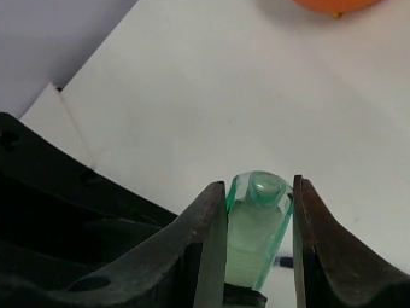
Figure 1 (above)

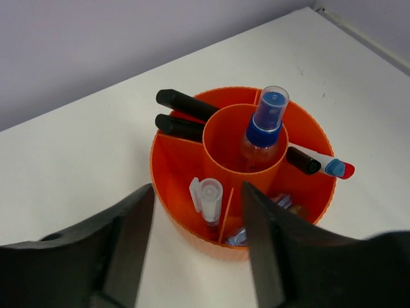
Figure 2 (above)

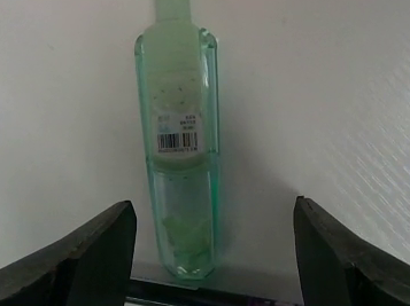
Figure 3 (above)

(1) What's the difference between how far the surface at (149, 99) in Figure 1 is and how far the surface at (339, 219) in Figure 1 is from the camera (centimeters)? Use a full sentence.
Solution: From the viewpoint, the surface at (149, 99) in Figure 1 is farther than the surface at (339, 219) in Figure 1 by approximately 18.5 cm.
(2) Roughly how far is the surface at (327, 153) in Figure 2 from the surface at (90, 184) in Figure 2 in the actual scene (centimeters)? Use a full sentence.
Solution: Taking depth into account, the surface at (327, 153) in Figure 2 and the surface at (90, 184) in Figure 2 are 25.3 cm apart.
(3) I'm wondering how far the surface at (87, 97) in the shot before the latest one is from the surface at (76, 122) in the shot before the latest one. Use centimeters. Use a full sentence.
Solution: In the real scene, the surface at (76, 122) in the shot before the latest one and the surface at (87, 97) in the shot before the latest one are separated by 4.5 cm, point to point.
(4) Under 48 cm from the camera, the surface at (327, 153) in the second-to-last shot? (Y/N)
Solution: Y
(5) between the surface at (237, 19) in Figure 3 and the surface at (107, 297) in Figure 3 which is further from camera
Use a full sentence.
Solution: From the camera's viewpoint, the farther of the surface at (237, 19) in Figure 3 and the surface at (107, 297) in Figure 3 is the surface at (237, 19) in Figure 3.
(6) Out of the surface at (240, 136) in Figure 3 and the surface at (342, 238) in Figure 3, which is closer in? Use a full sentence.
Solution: Of the two, the surface at (240, 136) in Figure 3 and the surface at (342, 238) in Figure 3, the one nearest the camera is the surface at (342, 238) in Figure 3.
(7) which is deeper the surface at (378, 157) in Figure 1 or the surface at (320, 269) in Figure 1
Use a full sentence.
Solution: From the camera's viewpoint, the farther of the surface at (378, 157) in Figure 1 and the surface at (320, 269) in Figure 1 is the surface at (378, 157) in Figure 1.
